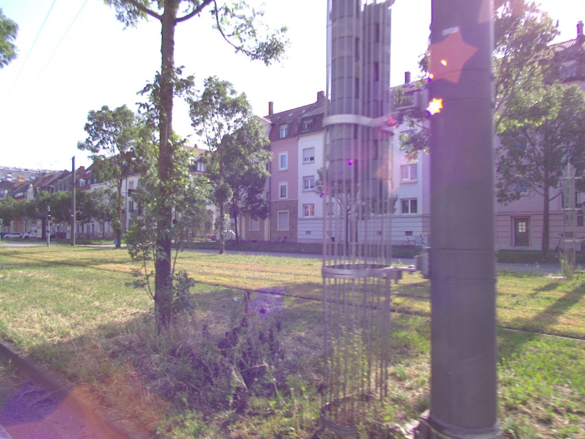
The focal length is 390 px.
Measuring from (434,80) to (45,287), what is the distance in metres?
9.63

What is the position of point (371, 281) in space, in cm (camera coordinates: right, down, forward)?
(197, 150, 976)

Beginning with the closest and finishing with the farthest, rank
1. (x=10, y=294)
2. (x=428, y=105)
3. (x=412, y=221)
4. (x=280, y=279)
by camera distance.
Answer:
(x=428, y=105) → (x=10, y=294) → (x=280, y=279) → (x=412, y=221)

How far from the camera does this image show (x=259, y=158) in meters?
23.2

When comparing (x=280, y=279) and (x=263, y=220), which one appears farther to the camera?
(x=263, y=220)

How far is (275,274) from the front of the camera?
1170cm

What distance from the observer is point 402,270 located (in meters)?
12.7

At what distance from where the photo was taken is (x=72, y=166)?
36.6 metres

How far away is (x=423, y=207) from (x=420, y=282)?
2729 centimetres

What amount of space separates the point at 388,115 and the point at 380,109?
79 mm

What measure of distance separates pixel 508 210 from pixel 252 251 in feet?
69.3

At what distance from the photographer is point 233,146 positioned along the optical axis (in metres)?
22.3

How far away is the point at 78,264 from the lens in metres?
15.8

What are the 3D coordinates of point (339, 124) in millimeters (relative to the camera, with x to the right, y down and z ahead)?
(285, -562, 2368)

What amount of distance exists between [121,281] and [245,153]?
1233 cm

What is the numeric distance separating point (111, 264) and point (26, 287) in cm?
658

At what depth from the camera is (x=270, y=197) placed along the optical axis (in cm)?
4780

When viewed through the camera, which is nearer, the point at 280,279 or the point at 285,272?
the point at 280,279

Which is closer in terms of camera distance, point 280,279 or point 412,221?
point 280,279

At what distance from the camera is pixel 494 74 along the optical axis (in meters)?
1.95

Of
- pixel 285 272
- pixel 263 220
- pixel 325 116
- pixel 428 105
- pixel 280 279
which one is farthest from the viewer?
pixel 263 220

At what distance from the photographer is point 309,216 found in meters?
43.9

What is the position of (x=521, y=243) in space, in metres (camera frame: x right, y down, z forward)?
(17.67, 1.80, 30.27)
